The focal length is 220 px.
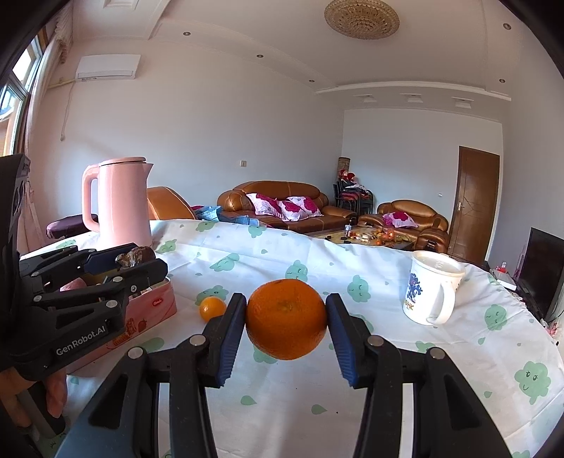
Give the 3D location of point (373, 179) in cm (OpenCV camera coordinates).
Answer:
(181.0, -129.3, 401.8)

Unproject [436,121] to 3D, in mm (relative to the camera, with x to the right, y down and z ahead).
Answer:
(2888, -2294, 2860)

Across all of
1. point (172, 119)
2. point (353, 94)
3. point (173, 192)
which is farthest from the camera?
point (353, 94)

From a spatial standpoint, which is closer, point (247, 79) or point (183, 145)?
point (183, 145)

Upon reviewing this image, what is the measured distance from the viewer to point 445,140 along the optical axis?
112.20 inches

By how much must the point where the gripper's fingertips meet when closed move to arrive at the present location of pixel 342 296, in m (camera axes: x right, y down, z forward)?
(0.096, 0.054, 0.222)

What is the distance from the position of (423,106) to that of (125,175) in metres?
4.607

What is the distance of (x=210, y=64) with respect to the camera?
6.729 feet

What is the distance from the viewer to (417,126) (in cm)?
315.8

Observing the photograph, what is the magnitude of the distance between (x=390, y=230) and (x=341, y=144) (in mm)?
3080

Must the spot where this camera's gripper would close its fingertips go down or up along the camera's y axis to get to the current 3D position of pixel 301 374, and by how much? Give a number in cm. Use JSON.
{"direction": "down", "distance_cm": 9.6}

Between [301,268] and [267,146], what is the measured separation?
3.116m

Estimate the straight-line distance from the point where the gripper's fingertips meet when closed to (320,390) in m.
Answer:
0.116

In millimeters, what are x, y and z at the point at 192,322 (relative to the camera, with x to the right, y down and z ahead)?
(-118, 103, 247)

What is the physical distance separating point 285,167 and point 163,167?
198.1 centimetres

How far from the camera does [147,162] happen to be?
2.003 m

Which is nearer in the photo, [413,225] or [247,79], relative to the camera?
[247,79]

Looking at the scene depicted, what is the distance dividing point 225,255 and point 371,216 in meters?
3.258

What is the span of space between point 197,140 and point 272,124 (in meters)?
1.288

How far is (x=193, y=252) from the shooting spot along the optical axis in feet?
1.498

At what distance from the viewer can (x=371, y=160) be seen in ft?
13.043

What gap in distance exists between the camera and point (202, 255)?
1.471 ft

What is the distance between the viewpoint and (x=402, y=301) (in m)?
0.337

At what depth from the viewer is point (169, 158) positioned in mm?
2175

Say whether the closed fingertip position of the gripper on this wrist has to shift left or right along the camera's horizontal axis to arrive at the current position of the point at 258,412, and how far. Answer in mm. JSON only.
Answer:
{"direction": "left", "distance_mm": 24}

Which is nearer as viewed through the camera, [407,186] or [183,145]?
[183,145]

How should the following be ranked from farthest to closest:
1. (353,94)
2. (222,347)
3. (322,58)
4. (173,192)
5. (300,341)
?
(353,94), (322,58), (173,192), (300,341), (222,347)
